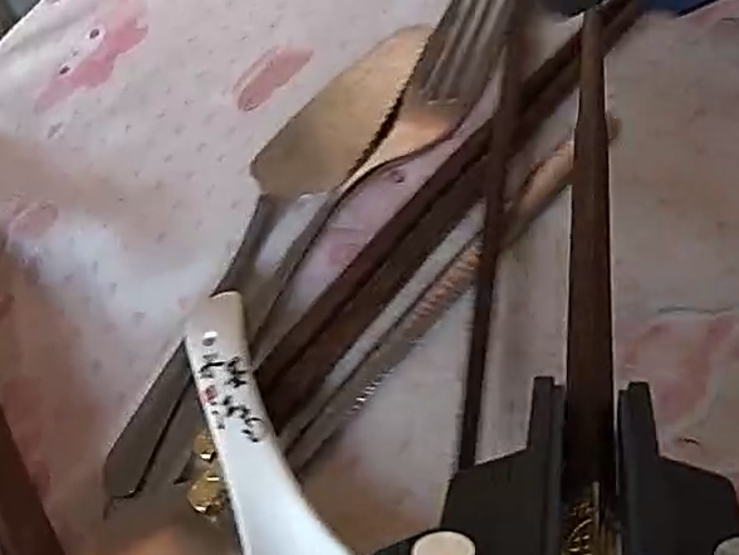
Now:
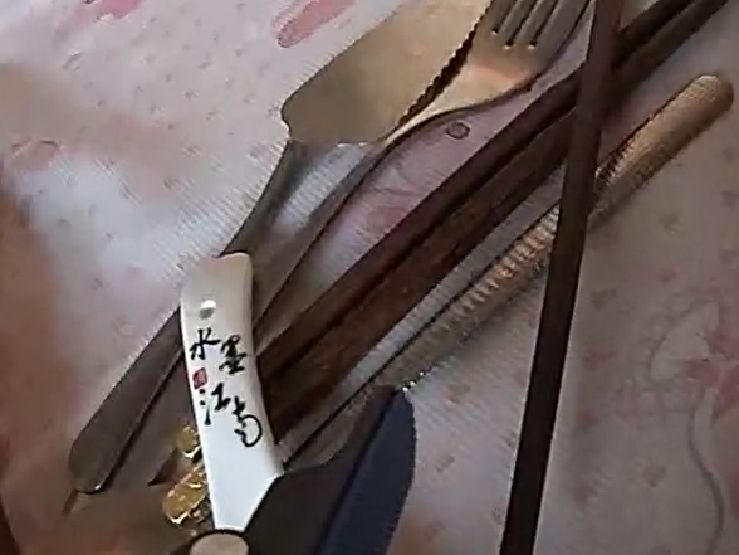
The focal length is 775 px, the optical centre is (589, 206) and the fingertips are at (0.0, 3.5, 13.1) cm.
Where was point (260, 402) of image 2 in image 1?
[261, 407]
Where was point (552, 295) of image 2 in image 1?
[480, 306]
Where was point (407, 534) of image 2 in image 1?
[382, 501]
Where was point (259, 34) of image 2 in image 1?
[223, 100]
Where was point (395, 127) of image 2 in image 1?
[346, 177]
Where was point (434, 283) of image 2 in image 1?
[386, 303]
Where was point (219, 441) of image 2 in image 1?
[231, 441]
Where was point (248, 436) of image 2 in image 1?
[254, 434]
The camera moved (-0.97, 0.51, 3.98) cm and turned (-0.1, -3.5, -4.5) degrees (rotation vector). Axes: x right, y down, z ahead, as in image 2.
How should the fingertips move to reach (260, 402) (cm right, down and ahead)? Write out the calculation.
Match in image 1: (261, 407)
Lens distortion: too large to triangulate
Depth: about 12.7 cm
Right of the camera: about -5.9 cm
Down from the camera: about 3.5 cm
Offset = (right, down, depth) - fingertips = (-5.9, 3.5, 12.7) - (0.0, 3.5, 13.1) = (-5.9, 0.0, -0.4) cm
If I closed now, would that point be between the fingertips? no
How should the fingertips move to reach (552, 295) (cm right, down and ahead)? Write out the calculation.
Match in image 1: (480, 306)
Lens distortion: small
With the camera's turn undone = (480, 306) rotated by (0.1, 3.5, 4.5) degrees = (521, 297)
Disparity in x = 521 - 552 = -31 px
Pixels from centre = 521 - 589 = -68 px
Depth = (focal length * move right - pixels from centre * move ahead) / disparity = (775 * (-0.97) - (-68) * 3.98) / (-31) = (-751.75 - (-270.64)) / (-31) = -481.11 / (-31) = 15.5 cm
Right of the camera = (x - centre x) * depth / focal length = (552 - 589) * 15.5 / 775 = -0.7 cm
Down from the camera = (y - centre y) * depth / focal length = (295 - 206) * 15.5 / 775 = 1.8 cm
Offset = (right, down, depth) - fingertips = (-0.7, 1.8, 15.5) - (0.0, 3.5, 13.1) = (-0.7, -1.7, 2.4) cm
If I closed now, would that point be between the fingertips? no
